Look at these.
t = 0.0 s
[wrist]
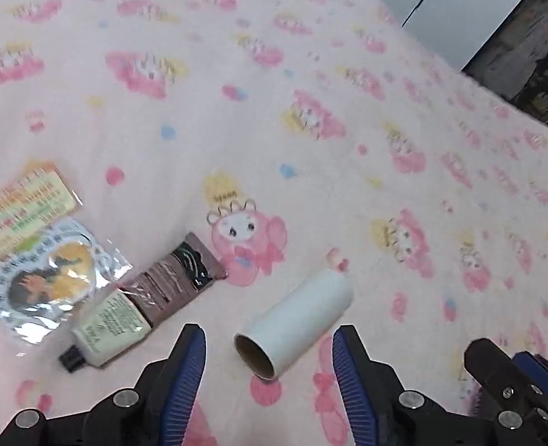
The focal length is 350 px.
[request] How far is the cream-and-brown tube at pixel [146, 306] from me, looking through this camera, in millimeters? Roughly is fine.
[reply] 222 millimetres.
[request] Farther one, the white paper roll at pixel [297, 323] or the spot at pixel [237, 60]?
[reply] The spot at pixel [237, 60].
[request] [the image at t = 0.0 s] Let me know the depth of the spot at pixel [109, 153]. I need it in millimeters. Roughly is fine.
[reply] 268 millimetres.
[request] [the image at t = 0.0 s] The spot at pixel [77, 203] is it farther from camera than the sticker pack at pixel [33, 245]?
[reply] Yes.
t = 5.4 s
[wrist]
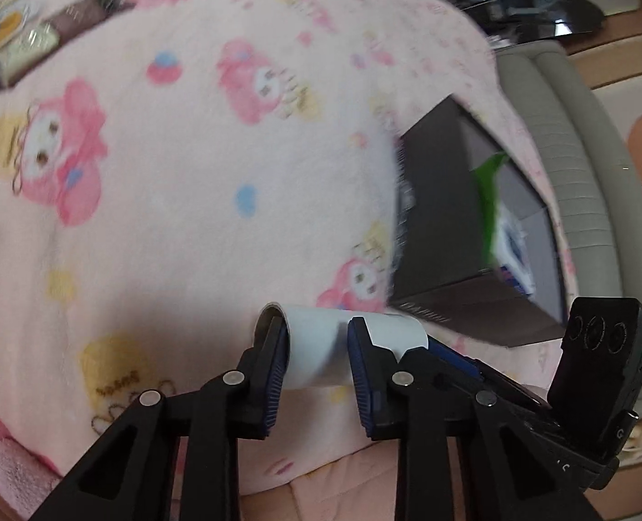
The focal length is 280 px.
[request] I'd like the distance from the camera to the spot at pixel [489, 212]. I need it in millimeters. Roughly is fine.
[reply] 189 millimetres.
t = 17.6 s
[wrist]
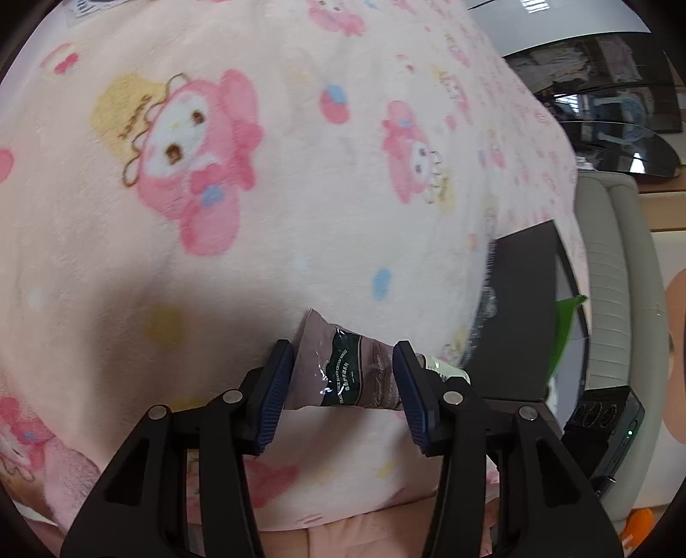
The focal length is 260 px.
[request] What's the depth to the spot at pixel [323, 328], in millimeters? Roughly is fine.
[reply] 122 millimetres.
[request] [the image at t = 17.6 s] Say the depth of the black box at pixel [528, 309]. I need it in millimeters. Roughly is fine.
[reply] 214 millimetres.
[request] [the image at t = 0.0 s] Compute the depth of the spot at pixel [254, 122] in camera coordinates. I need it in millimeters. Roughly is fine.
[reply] 378 millimetres.
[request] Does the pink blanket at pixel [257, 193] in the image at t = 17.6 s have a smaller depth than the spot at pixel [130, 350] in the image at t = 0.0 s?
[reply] Yes.
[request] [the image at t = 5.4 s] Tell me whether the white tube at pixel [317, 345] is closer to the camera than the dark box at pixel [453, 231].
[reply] Yes.
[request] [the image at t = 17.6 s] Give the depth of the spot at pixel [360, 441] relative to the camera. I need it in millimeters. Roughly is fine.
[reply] 146 millimetres.
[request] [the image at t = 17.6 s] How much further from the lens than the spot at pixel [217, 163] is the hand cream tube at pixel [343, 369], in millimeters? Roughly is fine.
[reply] 21 millimetres.
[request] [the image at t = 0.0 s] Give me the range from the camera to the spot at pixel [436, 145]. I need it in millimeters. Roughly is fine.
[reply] 556 millimetres.
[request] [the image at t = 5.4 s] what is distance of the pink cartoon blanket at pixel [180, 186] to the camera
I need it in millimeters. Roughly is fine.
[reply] 135 millimetres.
